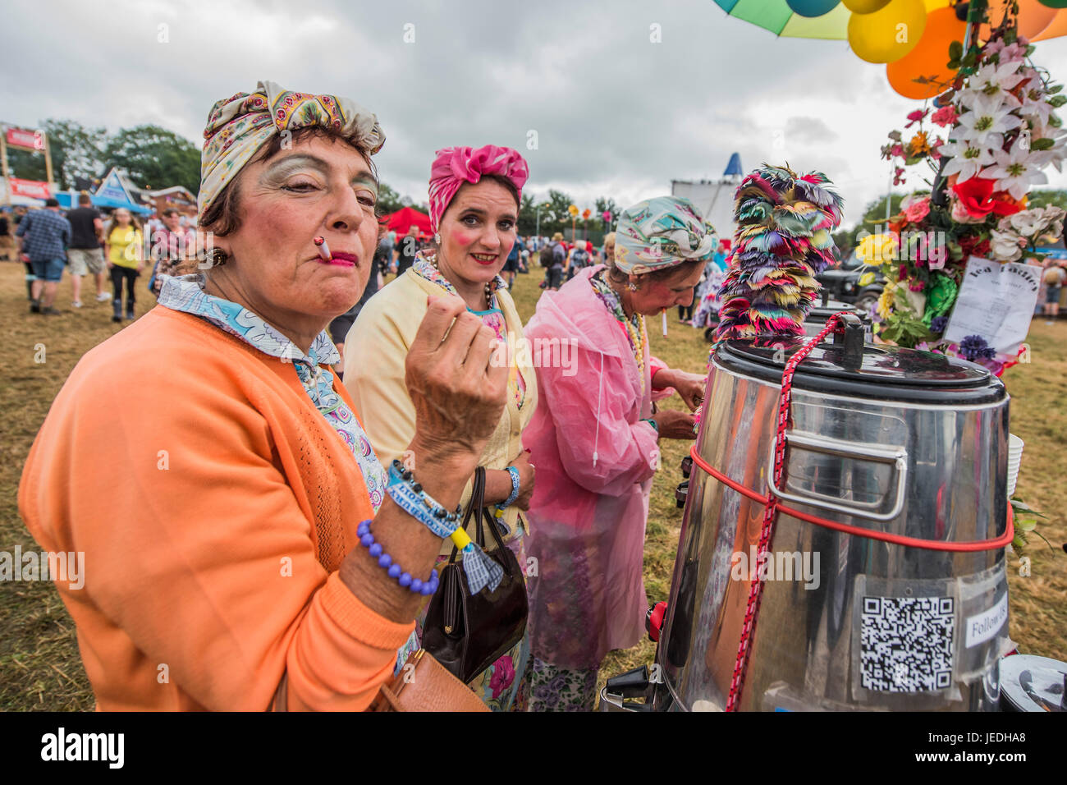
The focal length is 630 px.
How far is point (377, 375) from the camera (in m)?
0.980
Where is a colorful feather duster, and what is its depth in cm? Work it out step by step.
Pixel: (777, 251)
Edge pixels: (751, 337), (800, 176)
Span in the image = sqrt((800 - 751)**2 + (337 - 176)**2) = 168 px
Actual span ~ 28.1 cm
Distance = focal length * actual span / span in the image = 630 * 28.1 / 168 = 105.4 cm
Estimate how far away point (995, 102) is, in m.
1.095
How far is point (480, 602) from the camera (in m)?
0.912
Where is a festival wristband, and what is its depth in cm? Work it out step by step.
Pixel: (443, 528)
Edge pixels: (390, 465), (497, 585)
Span in the image = sqrt((497 - 390)**2 + (585 - 465)**2) = 161 px
Actual span ~ 15.3 cm
Distance = focal length * actual span / span in the image = 630 * 15.3 / 161 = 59.9 cm
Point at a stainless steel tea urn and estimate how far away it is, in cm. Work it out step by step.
Pixel: (831, 576)
Edge pixels: (776, 710), (907, 351)
Span in the image = sqrt((907 - 776)**2 + (710 - 351)**2) = 382 px
Actual span ~ 40.5 cm
Distance = focal length * actual span / span in the image = 630 * 40.5 / 382 = 66.8 cm
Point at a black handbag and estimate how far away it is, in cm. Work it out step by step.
Pixel: (480, 612)
Edge pixels: (465, 682), (484, 469)
Span in the image = sqrt((484 - 465)**2 + (682 - 469)**2) = 214 px
Actual span ~ 30.9 cm
Distance = focal length * actual span / span in the image = 630 * 30.9 / 214 = 91.0 cm
